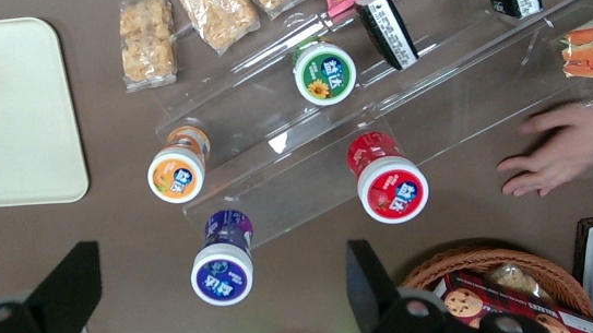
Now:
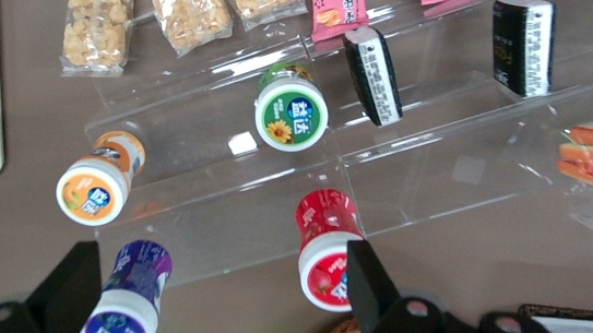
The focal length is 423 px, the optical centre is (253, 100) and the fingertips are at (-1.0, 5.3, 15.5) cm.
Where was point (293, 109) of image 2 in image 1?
[325, 68]
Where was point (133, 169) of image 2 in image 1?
[204, 154]
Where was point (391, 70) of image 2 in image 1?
[400, 20]
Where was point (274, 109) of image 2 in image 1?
[310, 72]
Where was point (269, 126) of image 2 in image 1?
[309, 86]
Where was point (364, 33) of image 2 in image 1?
out of view
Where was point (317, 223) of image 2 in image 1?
[365, 157]
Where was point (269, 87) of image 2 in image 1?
[302, 56]
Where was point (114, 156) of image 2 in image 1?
[186, 144]
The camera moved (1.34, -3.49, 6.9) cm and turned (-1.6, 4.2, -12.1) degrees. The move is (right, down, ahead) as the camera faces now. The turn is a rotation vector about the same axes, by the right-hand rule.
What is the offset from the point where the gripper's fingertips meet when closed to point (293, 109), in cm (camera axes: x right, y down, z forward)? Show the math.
Match in image 1: (325, 68)
Lens distortion: small
With the camera's turn undone = (325, 68) rotated by (1.6, -4.2, 12.1) degrees = (300, 69)
Parallax in y = 69 - 109 = -40 px
Pixels from centre = 69 - 100 = -31 px
Depth = (focal length × move down - pixels from centre × move ahead) / parallax = (423 × (-3.49) - (-31) × 6.9) / (-40) = (-1476.27 - (-213.9)) / (-40) = -1262.37 / (-40) = 31.6 cm
Right of the camera = (x - centre x) × depth / focal length = (293 - 253) × 31.6 / 423 = 3.0 cm
Down from the camera = (y - centre y) × depth / focal length = (109 - 100) × 31.6 / 423 = 0.7 cm
From the fingertips = (right, down, depth) - fingertips = (3.0, 0.7, 31.6) - (-1.0, 5.3, 15.5) = (4.0, -4.6, 16.1) cm
Between the fingers? no
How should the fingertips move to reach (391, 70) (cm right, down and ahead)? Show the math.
Match in image 1: (400, 20)
Lens distortion: small
With the camera's turn undone = (400, 20) rotated by (1.6, -4.2, 12.1) degrees = (381, 39)
Parallax in y = 39 - 70 = -31 px
Pixels from centre = 39 - 100 = -61 px
Depth = (focal length × move down - pixels from centre × move ahead) / parallax = (423 × (-3.49) - (-61) × 6.9) / (-31) = (-1476.27 - (-420.9)) / (-31) = -1055.37 / (-31) = 34.0 cm
Right of the camera = (x - centre x) × depth / focal length = (391 - 253) × 34.0 / 423 = 11.1 cm
Down from the camera = (y - centre y) × depth / focal length = (70 - 100) × 34.0 / 423 = -2.4 cm
From the fingertips = (right, down, depth) - fingertips = (11.1, -2.4, 34.0) - (-1.0, 5.3, 15.5) = (12.1, -7.7, 18.5) cm
Between the fingers? no
